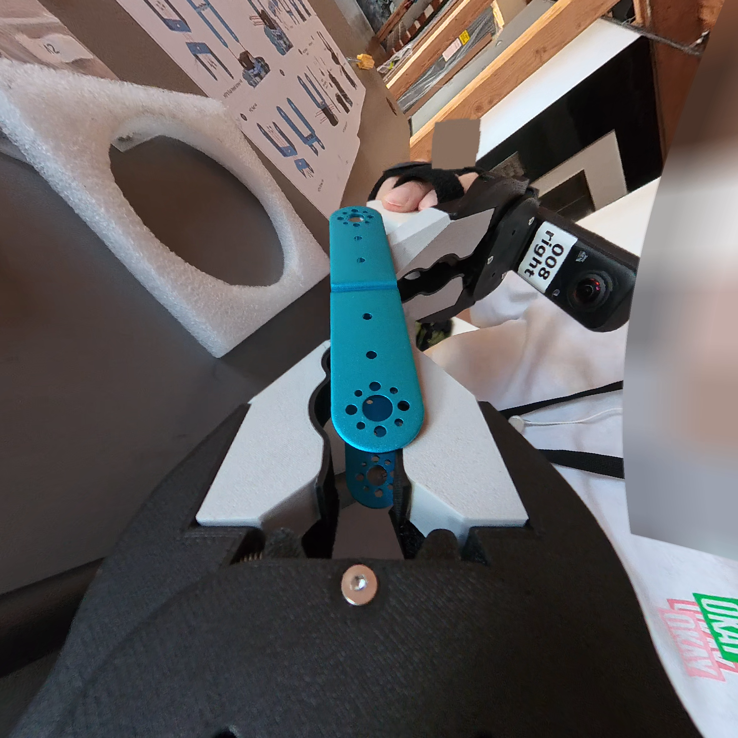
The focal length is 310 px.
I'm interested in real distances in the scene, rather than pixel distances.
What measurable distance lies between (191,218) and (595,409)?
31.6 centimetres

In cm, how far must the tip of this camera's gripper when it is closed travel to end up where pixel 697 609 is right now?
23.1

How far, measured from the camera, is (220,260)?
0.534ft

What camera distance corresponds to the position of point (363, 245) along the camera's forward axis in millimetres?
133

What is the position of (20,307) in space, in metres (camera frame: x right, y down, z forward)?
(-0.109, -0.019, 0.097)

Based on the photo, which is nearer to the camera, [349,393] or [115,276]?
[349,393]

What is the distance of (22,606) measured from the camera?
0.07 m

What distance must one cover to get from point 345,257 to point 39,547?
0.426 feet

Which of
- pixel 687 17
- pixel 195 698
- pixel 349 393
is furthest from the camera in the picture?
pixel 687 17

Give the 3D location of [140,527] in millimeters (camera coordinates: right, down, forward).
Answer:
(-46, 32, 62)

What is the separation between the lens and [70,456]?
9.4 cm

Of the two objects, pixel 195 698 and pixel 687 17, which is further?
pixel 687 17

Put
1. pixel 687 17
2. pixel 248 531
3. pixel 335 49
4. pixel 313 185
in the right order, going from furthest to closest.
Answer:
pixel 687 17
pixel 335 49
pixel 313 185
pixel 248 531

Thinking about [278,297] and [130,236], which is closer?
[130,236]

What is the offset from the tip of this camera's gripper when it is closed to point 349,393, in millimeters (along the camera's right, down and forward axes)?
(-5, 21, -68)

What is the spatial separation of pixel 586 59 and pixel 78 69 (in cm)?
591.7

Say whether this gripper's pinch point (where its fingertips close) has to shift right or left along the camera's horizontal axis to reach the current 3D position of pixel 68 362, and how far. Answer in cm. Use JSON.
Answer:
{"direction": "left", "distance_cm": 9.8}

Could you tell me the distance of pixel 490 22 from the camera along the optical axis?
167.75 inches

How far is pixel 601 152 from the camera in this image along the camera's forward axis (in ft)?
13.90

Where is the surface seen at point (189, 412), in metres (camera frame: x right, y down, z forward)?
(-0.072, 0.018, 0.124)

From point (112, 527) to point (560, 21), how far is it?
9.487 ft

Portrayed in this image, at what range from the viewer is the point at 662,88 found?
145.19 inches

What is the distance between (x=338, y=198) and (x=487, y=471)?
296mm

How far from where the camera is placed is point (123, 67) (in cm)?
16.0

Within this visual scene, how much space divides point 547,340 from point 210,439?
323mm

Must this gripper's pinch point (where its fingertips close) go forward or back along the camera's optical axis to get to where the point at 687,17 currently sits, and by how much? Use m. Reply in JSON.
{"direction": "forward", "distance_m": 3.110}

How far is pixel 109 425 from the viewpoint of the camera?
0.10m
